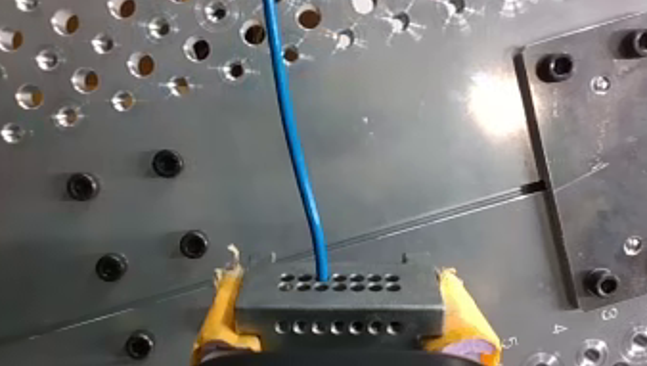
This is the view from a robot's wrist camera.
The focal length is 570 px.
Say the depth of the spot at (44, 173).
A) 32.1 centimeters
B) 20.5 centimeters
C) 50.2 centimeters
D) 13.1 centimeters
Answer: B
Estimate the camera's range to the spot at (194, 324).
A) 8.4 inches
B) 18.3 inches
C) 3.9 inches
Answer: A
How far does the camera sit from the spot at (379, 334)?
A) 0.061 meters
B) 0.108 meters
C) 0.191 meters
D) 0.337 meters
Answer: B
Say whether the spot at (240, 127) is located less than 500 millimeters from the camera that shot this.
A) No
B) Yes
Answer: B
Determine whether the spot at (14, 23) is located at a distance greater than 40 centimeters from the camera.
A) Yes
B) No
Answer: B
